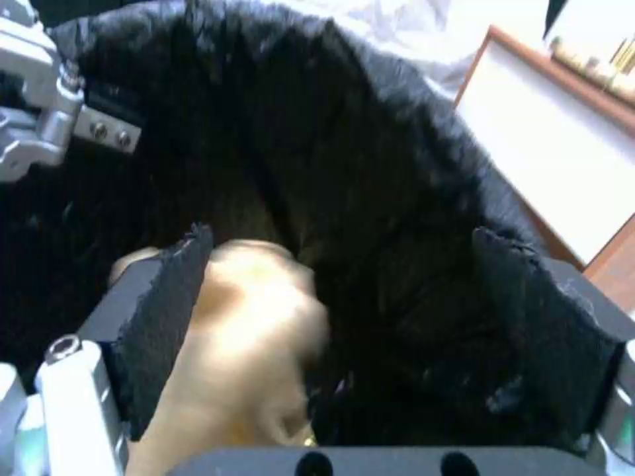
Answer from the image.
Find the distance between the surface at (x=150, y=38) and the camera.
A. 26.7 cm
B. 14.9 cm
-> B
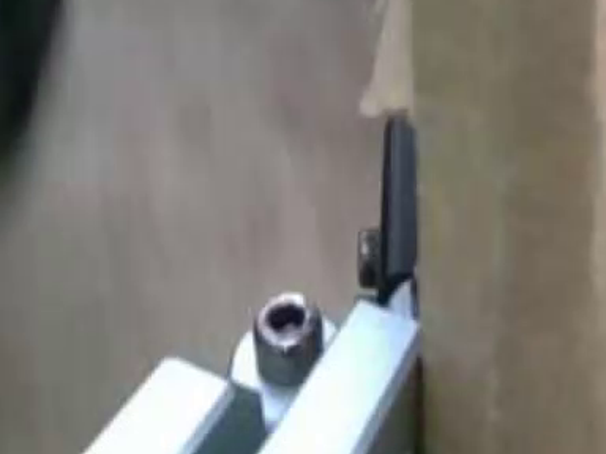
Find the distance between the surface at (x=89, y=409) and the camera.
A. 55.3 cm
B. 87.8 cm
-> A
